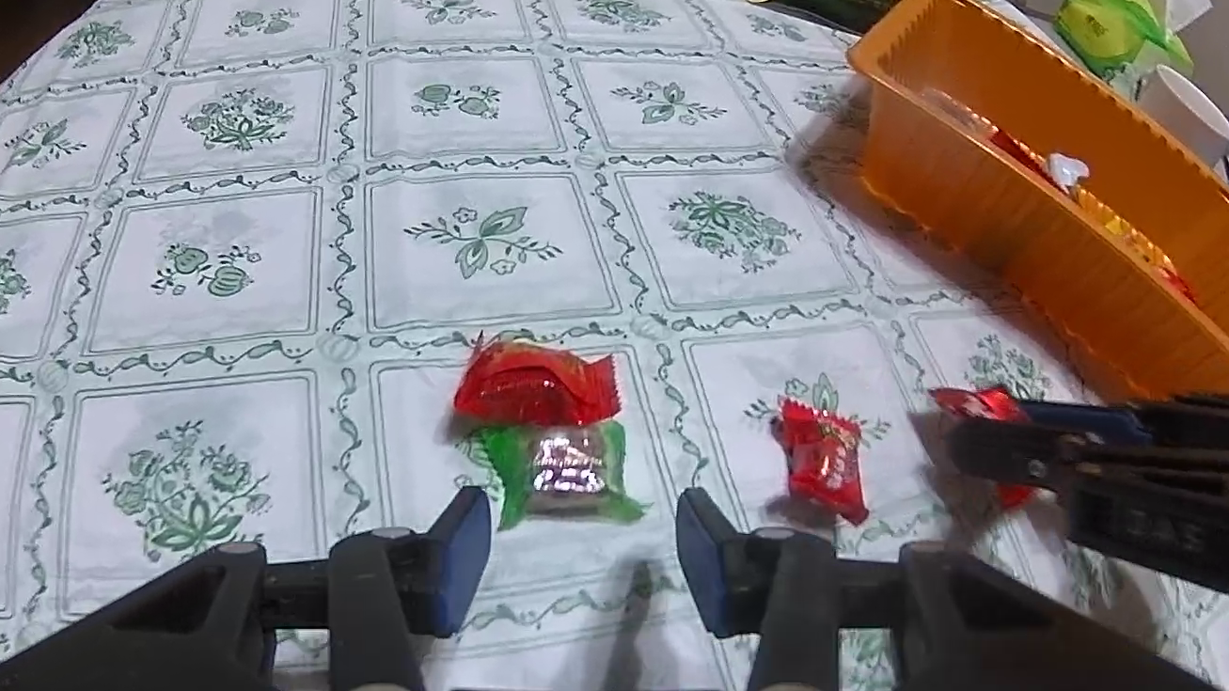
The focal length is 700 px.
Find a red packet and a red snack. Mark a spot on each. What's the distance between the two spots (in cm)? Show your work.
Red packet: at (989, 404), depth ≈ 20.5 cm
Red snack: at (513, 384), depth ≈ 19.4 cm
Offset across the image ≈ 15.4 cm
Depth offset = 20.5 - 19.4 = 1.1 cm
Distance = √(offset across the image² + depth offset²) = √(15.4² + 1.1²) = 15.4 cm
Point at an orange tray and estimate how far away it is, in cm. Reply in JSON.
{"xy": [1161, 345], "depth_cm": 23.7}
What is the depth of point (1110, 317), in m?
0.253
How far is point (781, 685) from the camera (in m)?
0.064
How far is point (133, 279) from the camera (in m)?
0.212
